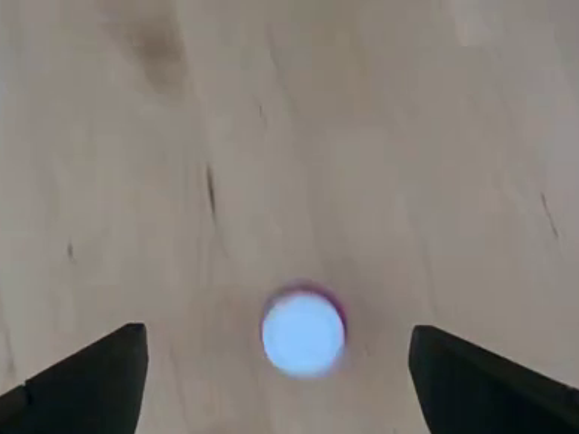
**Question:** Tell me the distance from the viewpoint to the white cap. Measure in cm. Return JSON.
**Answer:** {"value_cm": 15.9}

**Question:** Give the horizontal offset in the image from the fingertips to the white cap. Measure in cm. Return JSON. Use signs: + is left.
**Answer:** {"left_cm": -1.0}

